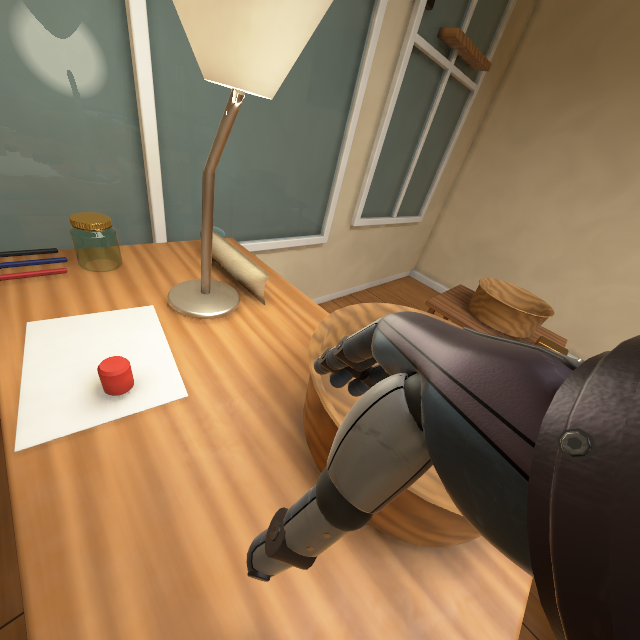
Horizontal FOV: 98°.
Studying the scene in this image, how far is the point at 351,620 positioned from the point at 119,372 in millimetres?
460

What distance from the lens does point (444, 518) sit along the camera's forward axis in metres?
0.317

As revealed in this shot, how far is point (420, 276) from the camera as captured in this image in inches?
122.15

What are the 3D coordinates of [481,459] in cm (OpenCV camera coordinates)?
(2.9, 2.5, 5.0)

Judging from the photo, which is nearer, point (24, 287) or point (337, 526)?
point (337, 526)

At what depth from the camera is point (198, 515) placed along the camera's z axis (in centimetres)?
36.6

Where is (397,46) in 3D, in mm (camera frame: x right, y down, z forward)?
(396, -1397, 1419)

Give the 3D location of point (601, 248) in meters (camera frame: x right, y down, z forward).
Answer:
(2.122, -0.539, 2.094)

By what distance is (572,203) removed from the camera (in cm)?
214.1

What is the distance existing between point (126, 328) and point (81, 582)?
1.409ft

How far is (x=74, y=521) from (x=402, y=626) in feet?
1.341

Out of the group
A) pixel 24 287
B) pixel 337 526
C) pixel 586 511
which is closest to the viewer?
pixel 586 511

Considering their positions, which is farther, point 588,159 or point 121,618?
point 588,159

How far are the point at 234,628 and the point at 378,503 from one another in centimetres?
36.9

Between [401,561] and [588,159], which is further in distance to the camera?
[588,159]

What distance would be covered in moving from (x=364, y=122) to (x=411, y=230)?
1284 millimetres

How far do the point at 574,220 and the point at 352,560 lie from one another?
2.852 metres

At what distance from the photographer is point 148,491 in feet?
1.229

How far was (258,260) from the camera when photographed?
1.011 m

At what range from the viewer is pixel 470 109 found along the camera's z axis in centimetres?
218.5

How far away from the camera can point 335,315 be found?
1.763ft

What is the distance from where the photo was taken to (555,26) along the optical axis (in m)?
1.968

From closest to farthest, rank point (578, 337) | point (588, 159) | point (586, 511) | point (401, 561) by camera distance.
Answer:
1. point (586, 511)
2. point (401, 561)
3. point (588, 159)
4. point (578, 337)
